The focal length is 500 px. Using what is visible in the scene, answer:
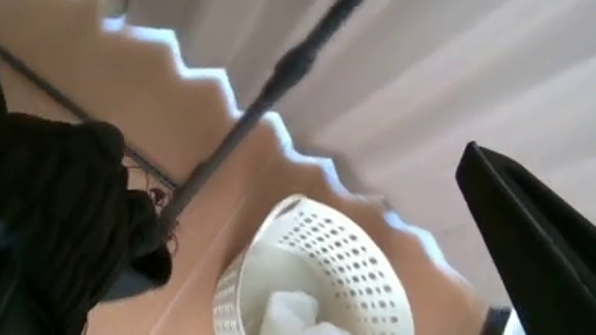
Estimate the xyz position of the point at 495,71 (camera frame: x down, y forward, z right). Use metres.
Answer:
(-0.173, 0.944, 0.352)

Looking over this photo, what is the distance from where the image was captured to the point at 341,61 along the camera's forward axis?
1.151m

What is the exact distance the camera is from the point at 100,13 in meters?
1.330

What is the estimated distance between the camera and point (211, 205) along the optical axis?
1.302 metres

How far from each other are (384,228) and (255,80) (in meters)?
0.604

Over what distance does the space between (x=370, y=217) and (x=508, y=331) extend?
50.5cm

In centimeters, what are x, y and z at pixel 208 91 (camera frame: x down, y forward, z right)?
(-21.6, 140.0, -25.8)

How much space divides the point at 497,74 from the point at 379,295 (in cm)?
53.5

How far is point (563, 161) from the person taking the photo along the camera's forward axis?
1.019 meters

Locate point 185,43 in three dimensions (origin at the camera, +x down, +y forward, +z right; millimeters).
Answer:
(-325, 1291, -298)

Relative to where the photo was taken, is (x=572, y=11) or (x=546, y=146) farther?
(x=546, y=146)

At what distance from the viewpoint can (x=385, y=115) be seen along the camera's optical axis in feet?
3.905

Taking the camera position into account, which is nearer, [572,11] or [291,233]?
[572,11]

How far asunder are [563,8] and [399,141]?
0.493 metres

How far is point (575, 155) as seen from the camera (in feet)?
3.261

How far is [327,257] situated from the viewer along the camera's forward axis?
49.16 inches

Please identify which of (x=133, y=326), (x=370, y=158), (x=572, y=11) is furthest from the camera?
(x=370, y=158)

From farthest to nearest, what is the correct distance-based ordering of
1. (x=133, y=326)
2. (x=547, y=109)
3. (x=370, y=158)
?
1. (x=370, y=158)
2. (x=133, y=326)
3. (x=547, y=109)

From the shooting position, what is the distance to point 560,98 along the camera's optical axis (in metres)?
0.909

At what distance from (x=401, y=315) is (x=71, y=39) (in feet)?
3.527

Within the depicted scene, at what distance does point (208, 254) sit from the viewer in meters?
1.258

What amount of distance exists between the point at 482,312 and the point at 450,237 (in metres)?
0.306

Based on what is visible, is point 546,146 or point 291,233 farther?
point 291,233
